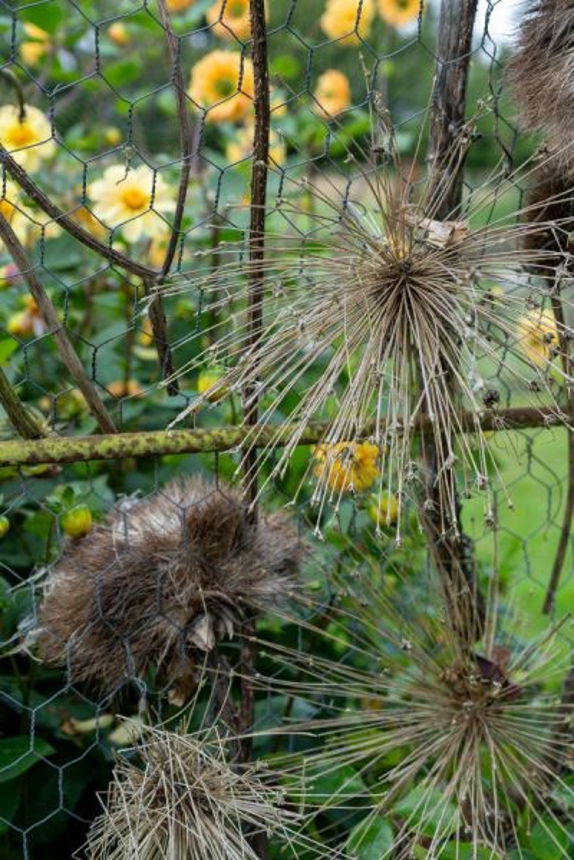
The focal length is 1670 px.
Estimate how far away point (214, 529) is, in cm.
136.6
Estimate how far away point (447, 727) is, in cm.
138.9
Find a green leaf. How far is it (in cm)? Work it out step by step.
Pixel: (426, 811)
Opposite edges: (401, 799), (454, 823)
Size in pixels = sqrt((454 - 401)^2 + (823 - 799)^2) = 58 px
True size ≈ 4.7 cm
Depth = focal length * true size / size in pixels = 1670 * 4.7 / 58 = 135.3 cm
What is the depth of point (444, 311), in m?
1.26
